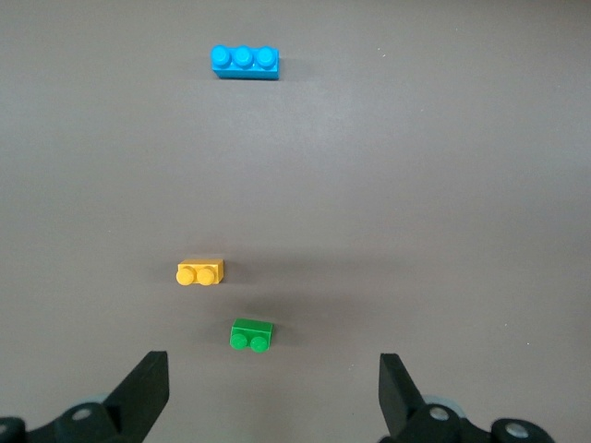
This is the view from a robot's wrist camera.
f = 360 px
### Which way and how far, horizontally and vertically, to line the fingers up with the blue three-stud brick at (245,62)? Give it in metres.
left by 0.06 / up by 0.26

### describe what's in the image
Three toy bricks, one blue, one yellow-orange and one green, lie spread out on a plain grey surface, with two black gripper fingers at the bottom edge.

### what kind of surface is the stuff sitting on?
a plain, smooth grey surface

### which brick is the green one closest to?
The green brick is closest to the yellow-orange one.

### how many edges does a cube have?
A cube has 12 edges.

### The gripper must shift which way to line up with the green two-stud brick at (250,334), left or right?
left

